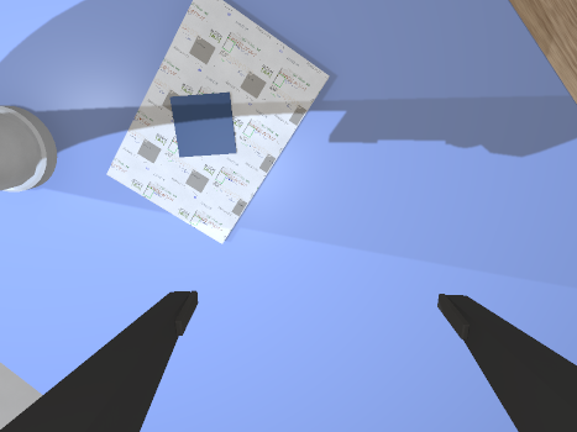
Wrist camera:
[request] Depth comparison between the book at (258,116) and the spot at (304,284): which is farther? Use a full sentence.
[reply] Out of the book at (258,116) and the spot at (304,284), the one further from the camera is the spot at (304,284).
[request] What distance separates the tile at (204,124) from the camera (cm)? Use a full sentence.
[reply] Measured from the camera, the tile at (204,124) is 36.9cm away.
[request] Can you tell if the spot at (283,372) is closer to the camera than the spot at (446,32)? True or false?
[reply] false
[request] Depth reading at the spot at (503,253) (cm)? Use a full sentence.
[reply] Along the camera's viewing axis, the spot at (503,253) is 41.1cm out.
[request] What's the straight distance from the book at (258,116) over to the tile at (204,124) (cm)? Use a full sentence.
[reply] The segment joining the book at (258,116) and the tile at (204,124) has a length of 5.6cm.
